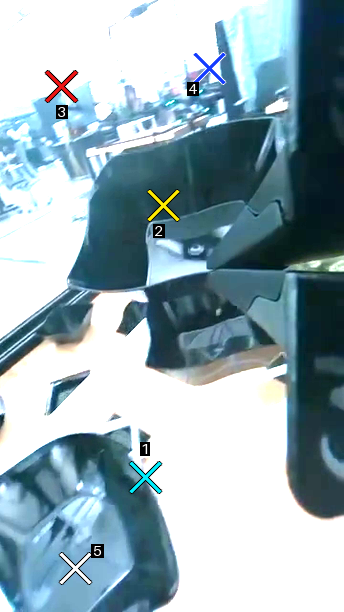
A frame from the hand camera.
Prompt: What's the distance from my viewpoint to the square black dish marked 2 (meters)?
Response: 0.16 metres

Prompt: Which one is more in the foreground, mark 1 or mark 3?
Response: mark 1

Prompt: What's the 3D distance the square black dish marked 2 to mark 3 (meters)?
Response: 4.44 metres

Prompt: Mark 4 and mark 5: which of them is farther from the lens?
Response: mark 4

